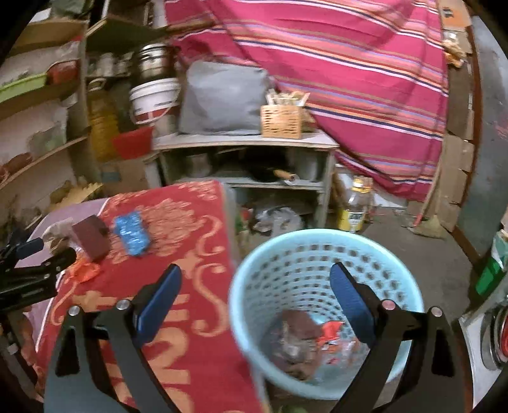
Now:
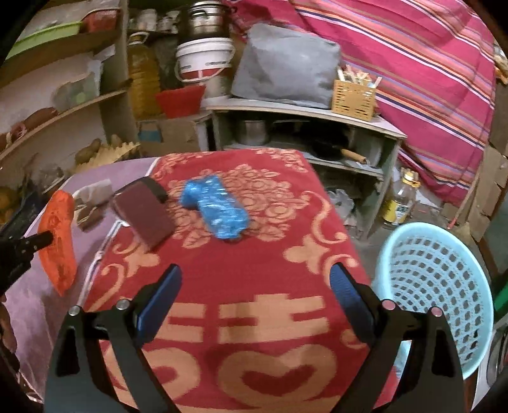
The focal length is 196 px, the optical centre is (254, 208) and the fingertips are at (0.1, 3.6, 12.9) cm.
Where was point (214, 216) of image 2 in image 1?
[127, 240]
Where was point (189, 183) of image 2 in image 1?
[119, 218]
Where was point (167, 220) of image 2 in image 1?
[104, 246]
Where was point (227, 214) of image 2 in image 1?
[136, 239]
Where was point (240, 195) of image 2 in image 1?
[156, 224]
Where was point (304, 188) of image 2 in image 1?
[203, 214]
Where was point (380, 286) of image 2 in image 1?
[232, 288]
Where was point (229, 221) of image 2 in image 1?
[135, 243]
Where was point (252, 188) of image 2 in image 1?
[166, 218]
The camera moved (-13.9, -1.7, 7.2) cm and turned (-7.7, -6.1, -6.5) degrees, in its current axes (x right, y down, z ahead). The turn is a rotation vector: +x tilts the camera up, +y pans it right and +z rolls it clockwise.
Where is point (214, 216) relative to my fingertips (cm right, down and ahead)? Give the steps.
Match in image 1: (127, 240)
Lens distortion: too large to triangulate
Estimated depth ~ 23.1 cm
Right of the camera = (x - centre x) * depth / focal length = (214 - 254) * 23.1 / 196 = -4.7 cm
Down from the camera = (y - centre y) * depth / focal length = (216 - 208) * 23.1 / 196 = 0.9 cm
From the fingertips = (right, down, depth) - fingertips = (-4.7, 0.9, 23.1) - (0.1, 3.6, 12.9) = (-4.8, -2.7, 10.2) cm
Between the fingers? no
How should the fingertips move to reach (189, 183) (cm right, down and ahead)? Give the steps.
Match in image 1: (119, 218)
Lens distortion: too large to triangulate
Estimated depth ~ 27.3 cm
Right of the camera ~ -9.6 cm
Down from the camera ~ -3.7 cm
From the fingertips = (right, down, depth) - fingertips = (-9.6, -3.7, 27.3) - (0.1, 3.6, 12.9) = (-9.7, -7.3, 14.4) cm
Between the fingers? no
